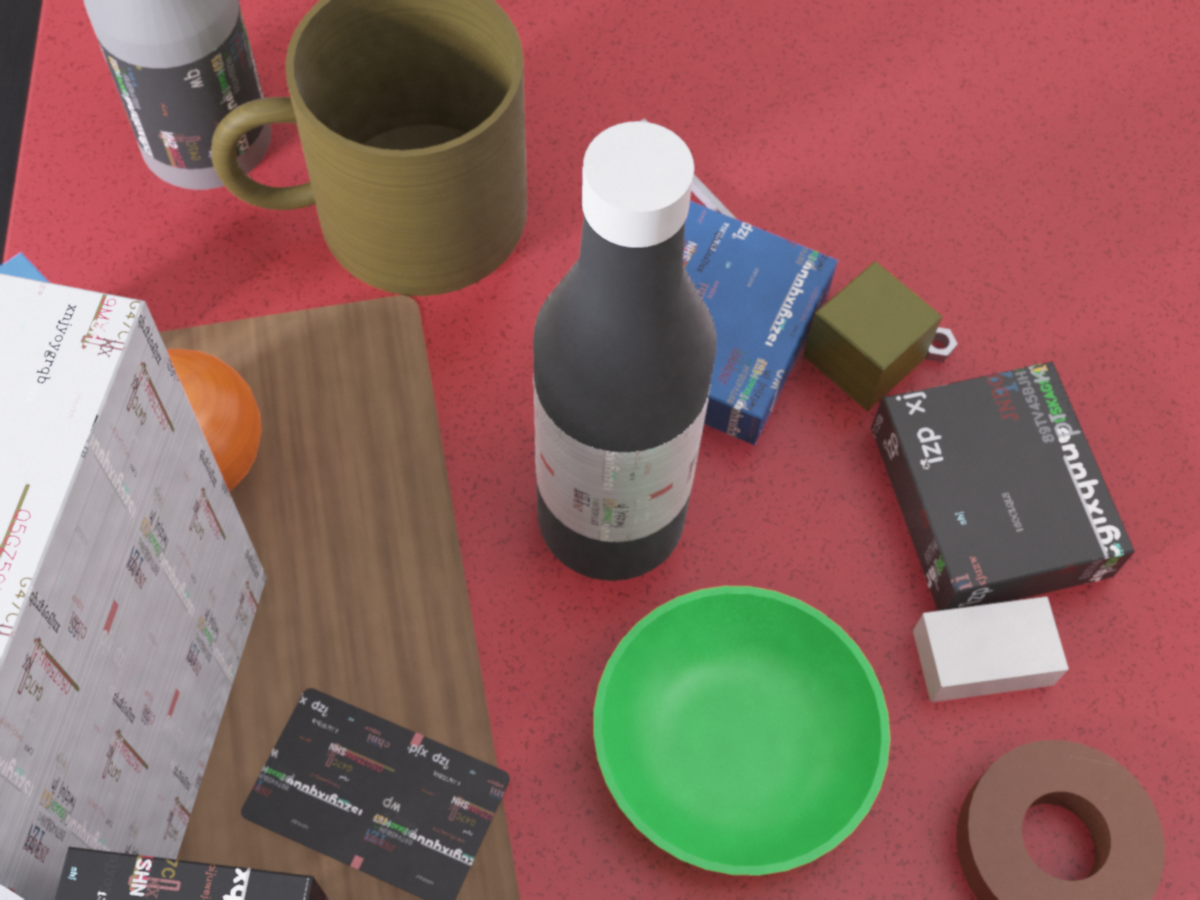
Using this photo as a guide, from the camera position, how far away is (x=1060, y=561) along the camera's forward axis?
1.973 feet

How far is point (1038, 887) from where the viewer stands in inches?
21.87

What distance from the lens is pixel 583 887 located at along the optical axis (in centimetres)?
57.0

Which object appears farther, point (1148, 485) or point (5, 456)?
point (1148, 485)

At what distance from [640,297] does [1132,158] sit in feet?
1.18

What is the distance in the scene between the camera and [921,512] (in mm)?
614

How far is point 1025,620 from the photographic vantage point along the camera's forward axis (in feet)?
1.97

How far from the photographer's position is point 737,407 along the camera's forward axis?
2.070 ft

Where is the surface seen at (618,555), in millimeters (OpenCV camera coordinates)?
(7, 40, 600)

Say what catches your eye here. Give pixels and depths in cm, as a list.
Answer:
- mug [401,103]: 70.0 cm
- box [999,488]: 61.4 cm

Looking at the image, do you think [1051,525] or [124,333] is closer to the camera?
[124,333]

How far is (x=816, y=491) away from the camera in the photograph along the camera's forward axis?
0.64 metres

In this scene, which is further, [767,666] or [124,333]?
[767,666]

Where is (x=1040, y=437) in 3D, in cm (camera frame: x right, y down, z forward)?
(17.5, -0.5, 62.5)

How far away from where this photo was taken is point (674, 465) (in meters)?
0.54

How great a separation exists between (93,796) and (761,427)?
301 mm

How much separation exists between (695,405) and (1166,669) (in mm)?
236

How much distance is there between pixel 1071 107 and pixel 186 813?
19.63 inches
